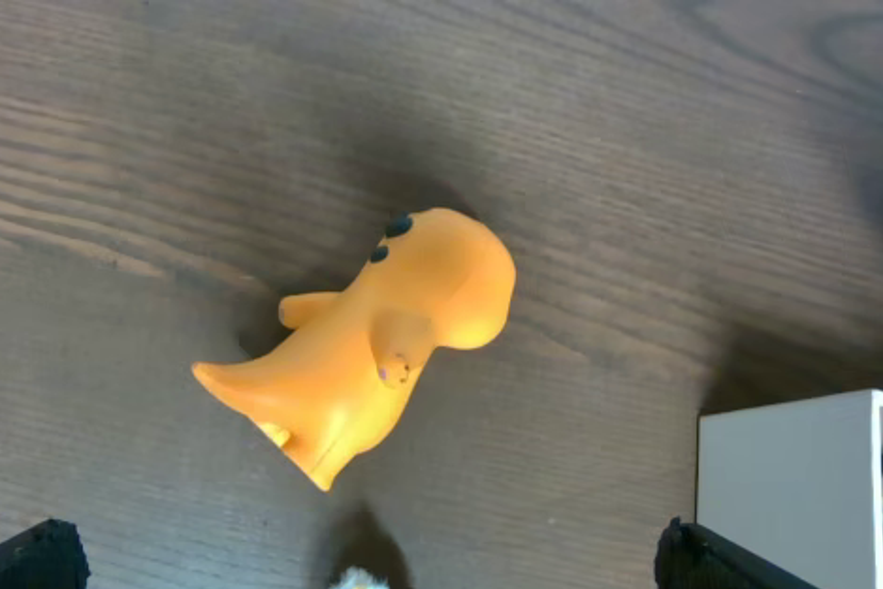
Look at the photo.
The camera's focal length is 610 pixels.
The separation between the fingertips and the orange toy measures 0.147 m.
